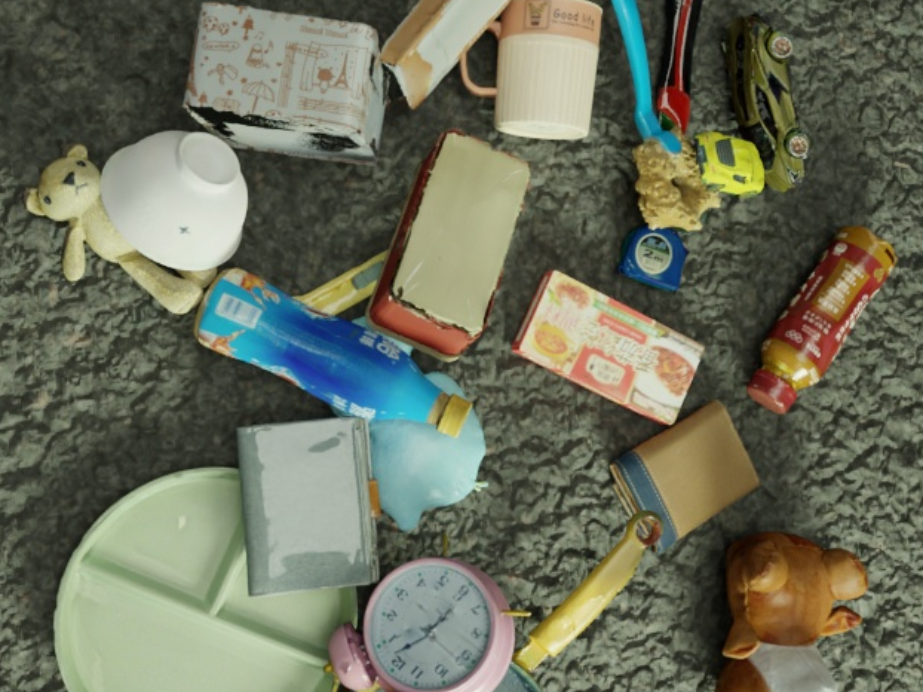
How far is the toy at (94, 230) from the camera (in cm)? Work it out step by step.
Opposite edges: (41, 171), (191, 310)
True span ≈ 15.6 cm
Span in pixels = √((191 - 41)² + (310 - 171)²) = 205 px
Focal length ≈ 1360 px
Distance = focal length × true span / span in pixels = 1360 × 15.6 / 205 = 103.5 cm
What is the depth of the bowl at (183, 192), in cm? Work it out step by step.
Opposite edges: (100, 198), (248, 199)
True span ≈ 11.2 cm
Span in pixels = √((248 - 100)² + (199 - 198)²) = 148 px
Distance = focal length × true span / span in pixels = 1360 × 11.2 / 148 = 102.9 cm
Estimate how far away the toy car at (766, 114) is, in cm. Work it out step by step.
Opposite edges: (749, 14), (782, 192)
True span ≈ 15.7 cm
Span in pixels = √((782 - 749)² + (192 - 14)²) = 181 px
Distance = focal length × true span / span in pixels = 1360 × 15.7 / 181 = 118.0 cm
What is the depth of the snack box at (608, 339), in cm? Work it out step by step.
Opposite edges: (529, 307), (689, 387)
True span ≈ 15.2 cm
Span in pixels = √((689 - 529)² + (387 - 307)²) = 179 px
Distance = focal length × true span / span in pixels = 1360 × 15.2 / 179 = 115.5 cm
